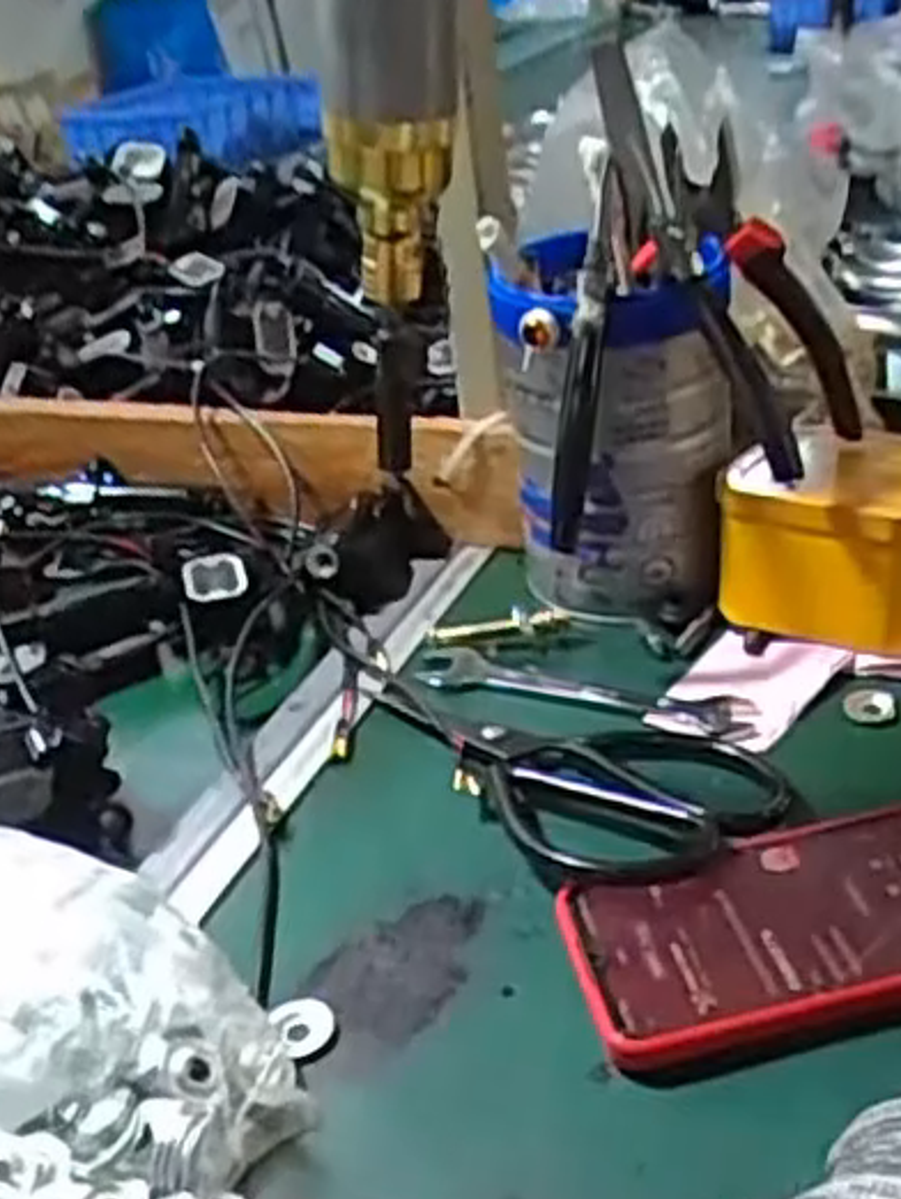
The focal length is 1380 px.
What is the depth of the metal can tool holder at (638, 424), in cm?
60.5
